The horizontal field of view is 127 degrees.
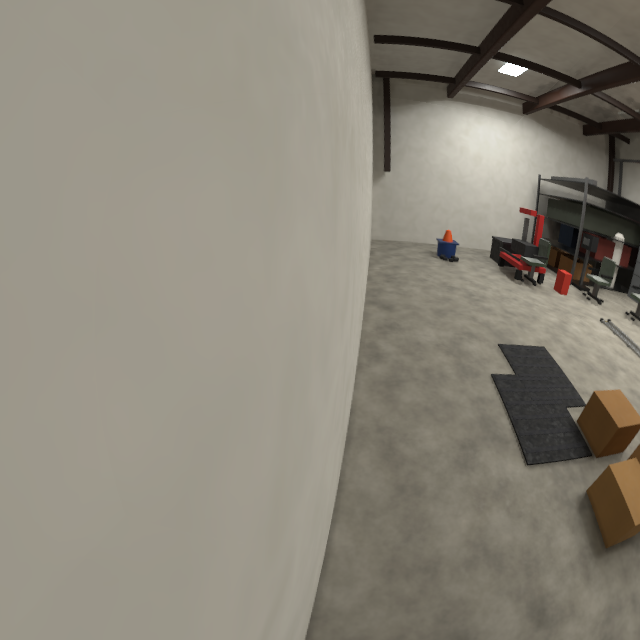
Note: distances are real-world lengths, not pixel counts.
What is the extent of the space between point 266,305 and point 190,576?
215mm

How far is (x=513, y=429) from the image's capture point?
181.9 cm

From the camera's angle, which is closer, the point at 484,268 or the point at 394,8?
the point at 394,8

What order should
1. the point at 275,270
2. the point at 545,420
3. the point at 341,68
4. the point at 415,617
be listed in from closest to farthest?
the point at 275,270
the point at 341,68
the point at 415,617
the point at 545,420

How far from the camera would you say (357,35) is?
104.7cm

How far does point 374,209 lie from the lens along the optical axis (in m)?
7.728

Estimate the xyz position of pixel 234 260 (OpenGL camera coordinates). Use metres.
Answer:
(-0.055, 0.038, -0.176)

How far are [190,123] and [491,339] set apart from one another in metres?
3.642

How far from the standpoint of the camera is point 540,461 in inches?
58.06

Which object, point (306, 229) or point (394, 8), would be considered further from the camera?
point (394, 8)

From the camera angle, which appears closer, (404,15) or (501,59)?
(404,15)

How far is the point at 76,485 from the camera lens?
0.198 feet

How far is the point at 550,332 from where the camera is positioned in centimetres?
312.9

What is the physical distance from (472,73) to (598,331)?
18.199ft

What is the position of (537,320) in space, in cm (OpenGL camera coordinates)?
(324.4, -0.7, -345.4)

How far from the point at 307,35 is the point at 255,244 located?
0.328m

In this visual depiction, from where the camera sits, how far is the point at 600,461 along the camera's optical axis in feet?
4.278

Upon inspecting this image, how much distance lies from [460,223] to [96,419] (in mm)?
8869

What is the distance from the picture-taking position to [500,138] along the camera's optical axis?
19.474ft

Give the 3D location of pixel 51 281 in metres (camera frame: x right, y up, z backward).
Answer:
(-0.077, 0.011, -0.057)

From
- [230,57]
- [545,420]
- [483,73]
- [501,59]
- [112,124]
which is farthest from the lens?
[483,73]

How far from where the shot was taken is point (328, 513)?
1098mm

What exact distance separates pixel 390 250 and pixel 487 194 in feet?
11.836
